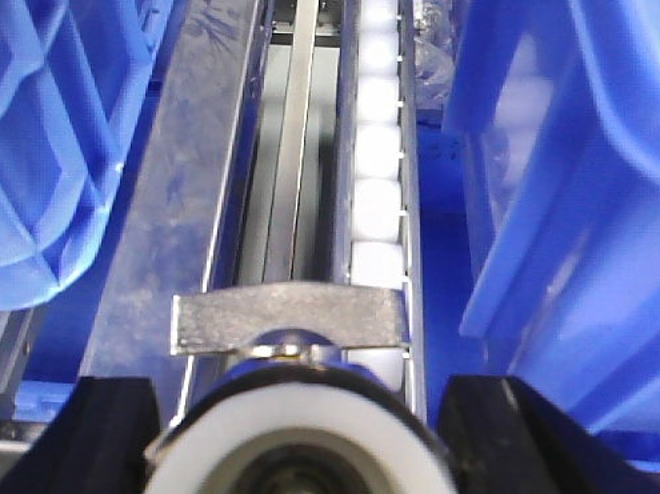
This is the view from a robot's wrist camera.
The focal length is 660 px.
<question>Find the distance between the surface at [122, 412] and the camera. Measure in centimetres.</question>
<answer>9.5 centimetres or so.</answer>
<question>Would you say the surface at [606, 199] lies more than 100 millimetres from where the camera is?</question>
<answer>yes</answer>
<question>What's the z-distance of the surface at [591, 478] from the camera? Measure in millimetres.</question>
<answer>Looks like 80 millimetres.</answer>
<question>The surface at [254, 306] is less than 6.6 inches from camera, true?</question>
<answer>yes</answer>
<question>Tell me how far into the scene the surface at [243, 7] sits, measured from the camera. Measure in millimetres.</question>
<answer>Its depth is about 341 millimetres.</answer>
